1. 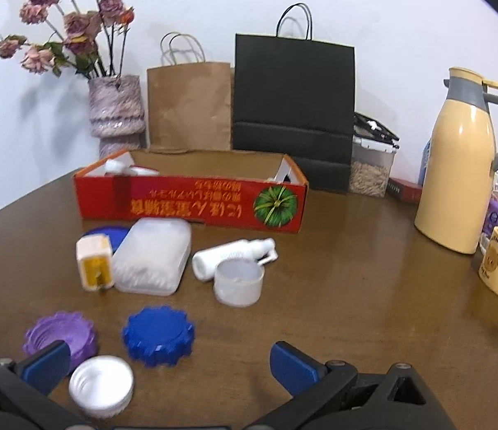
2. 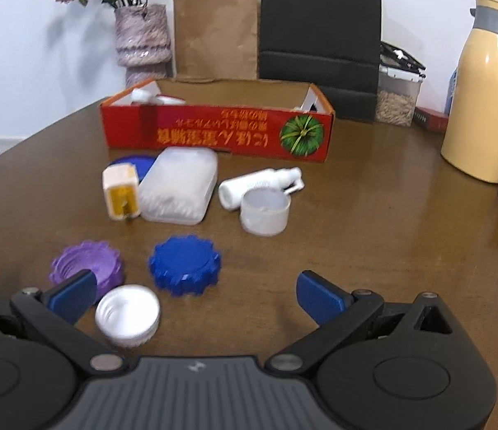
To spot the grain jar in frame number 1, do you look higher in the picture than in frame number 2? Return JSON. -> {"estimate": "no"}
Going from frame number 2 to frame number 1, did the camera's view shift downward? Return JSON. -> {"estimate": "no"}
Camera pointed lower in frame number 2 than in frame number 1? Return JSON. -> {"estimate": "yes"}
